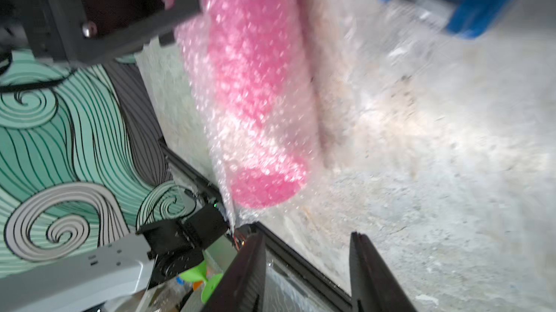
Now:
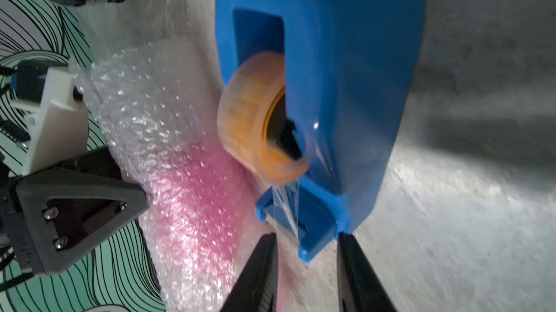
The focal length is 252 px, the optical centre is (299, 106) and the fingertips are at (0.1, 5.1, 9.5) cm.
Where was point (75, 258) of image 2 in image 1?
[106, 54]
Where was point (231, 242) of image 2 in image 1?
[284, 76]
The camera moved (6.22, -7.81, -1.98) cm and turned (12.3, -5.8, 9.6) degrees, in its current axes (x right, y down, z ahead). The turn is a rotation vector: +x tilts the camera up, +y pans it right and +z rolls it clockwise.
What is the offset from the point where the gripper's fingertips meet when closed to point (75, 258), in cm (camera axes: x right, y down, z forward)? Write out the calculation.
Same point in image 1: (106, 54)
Lens distortion: small, but non-square pixels can throw off triangulation
Depth ≈ 19.7 cm
Right of the camera ≈ -17.7 cm
Down from the camera ≈ 11.2 cm
From the fingertips = (right, down, depth) - fingertips = (-17.7, 11.2, 19.7) - (0.1, 5.1, 9.5) = (-17.8, 6.1, 10.2) cm
Between the fingers? no
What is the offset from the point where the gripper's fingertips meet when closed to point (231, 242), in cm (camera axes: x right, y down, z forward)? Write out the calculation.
Same point in image 1: (284, 76)
Lens distortion: small, but non-square pixels can throw off triangulation
Depth ≈ 21.2 cm
Right of the camera ≈ -5.8 cm
Down from the camera ≈ 10.7 cm
From the fingertips = (right, down, depth) - fingertips = (-5.8, 10.7, 21.2) - (0.1, 5.1, 9.5) = (-5.9, 5.6, 11.7) cm
Between the fingers? no
